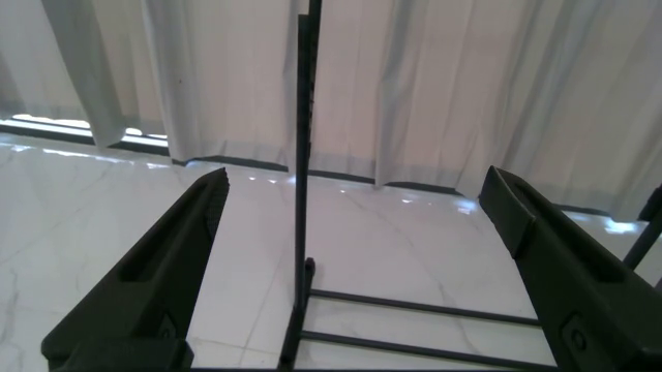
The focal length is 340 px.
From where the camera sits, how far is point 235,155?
1.602 m

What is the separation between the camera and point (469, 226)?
4.397 ft

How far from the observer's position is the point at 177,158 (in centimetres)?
153.2

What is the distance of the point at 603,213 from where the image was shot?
146.6 cm

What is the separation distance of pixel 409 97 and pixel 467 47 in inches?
11.00

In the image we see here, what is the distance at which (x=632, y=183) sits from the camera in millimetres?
1359

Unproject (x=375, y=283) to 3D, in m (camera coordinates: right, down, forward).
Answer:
(0.144, 0.299, 1.042)

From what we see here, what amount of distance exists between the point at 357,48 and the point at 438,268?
0.879 m

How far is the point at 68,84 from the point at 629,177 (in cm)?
238.5

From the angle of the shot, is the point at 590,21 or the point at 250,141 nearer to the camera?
the point at 590,21

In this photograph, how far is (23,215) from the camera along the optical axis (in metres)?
1.161

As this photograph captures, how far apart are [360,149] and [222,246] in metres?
0.740

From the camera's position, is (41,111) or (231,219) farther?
(41,111)

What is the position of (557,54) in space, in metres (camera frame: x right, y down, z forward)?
(0.785, -0.461, 1.151)

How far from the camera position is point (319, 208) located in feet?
4.513

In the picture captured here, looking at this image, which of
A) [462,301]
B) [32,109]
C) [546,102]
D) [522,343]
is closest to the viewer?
[522,343]

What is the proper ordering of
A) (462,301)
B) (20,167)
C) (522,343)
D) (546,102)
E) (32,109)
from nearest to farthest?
(522,343)
(462,301)
(546,102)
(20,167)
(32,109)

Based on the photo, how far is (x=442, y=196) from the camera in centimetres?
151.6

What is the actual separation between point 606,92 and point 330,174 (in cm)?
111.7

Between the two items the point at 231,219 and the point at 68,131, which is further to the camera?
the point at 68,131

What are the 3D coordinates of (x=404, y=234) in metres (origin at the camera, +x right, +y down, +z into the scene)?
(0.284, 0.176, 1.268)

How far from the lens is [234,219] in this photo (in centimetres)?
125.6

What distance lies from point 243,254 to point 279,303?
0.236 m
